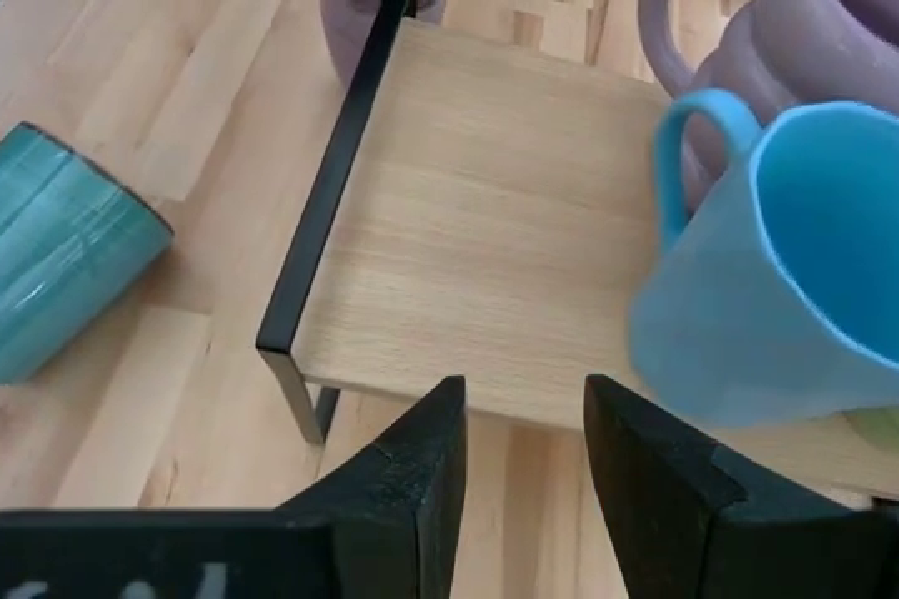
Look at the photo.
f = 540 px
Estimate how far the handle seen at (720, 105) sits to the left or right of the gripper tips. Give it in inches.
Right: 2.7 inches.
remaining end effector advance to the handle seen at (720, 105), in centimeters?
Roughly 9.2 centimeters.
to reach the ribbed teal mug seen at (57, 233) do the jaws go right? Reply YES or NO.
NO.
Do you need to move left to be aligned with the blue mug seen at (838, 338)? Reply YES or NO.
NO.
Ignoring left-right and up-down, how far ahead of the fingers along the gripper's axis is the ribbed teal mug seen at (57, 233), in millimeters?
Roughly 169 millimeters.
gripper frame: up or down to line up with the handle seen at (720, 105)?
Up.
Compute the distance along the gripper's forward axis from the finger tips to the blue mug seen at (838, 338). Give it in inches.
Roughly 0.9 inches.
